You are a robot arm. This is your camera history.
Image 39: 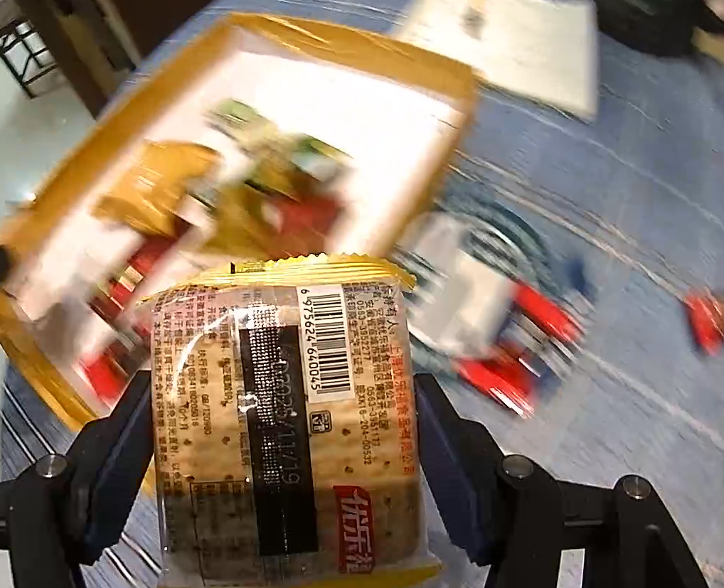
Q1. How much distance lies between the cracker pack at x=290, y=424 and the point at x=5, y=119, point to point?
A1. 263.5 cm

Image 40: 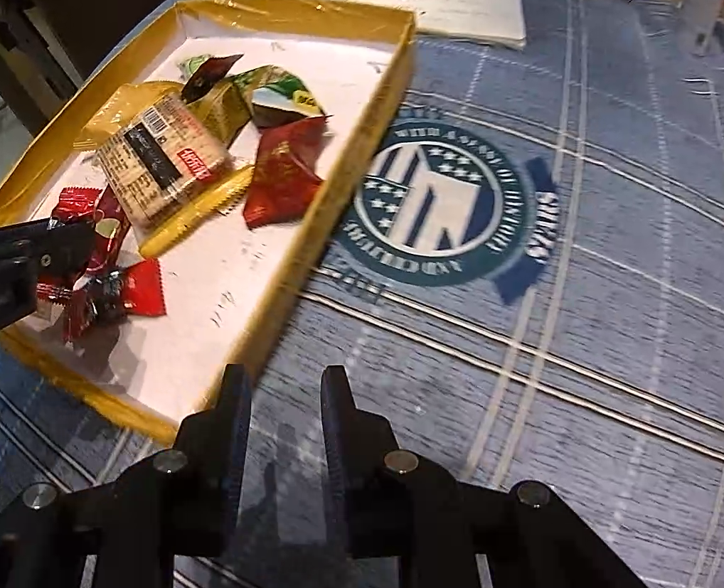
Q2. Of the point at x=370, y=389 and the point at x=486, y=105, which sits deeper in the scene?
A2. the point at x=486, y=105

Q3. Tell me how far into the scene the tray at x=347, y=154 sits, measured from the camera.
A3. 21.3 cm

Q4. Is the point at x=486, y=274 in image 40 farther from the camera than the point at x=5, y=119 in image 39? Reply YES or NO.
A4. NO

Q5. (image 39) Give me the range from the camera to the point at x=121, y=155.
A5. 29.2 cm

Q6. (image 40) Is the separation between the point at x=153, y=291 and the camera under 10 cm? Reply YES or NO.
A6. NO

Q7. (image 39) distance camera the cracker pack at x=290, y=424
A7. 10.0 cm

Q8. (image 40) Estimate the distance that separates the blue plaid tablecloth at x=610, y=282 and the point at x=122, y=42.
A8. 59.4 cm

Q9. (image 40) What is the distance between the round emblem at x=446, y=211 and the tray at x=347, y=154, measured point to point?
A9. 6.6 cm

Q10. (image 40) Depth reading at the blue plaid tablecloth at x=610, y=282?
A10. 21.7 cm

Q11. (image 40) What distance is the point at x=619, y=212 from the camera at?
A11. 23.6 cm

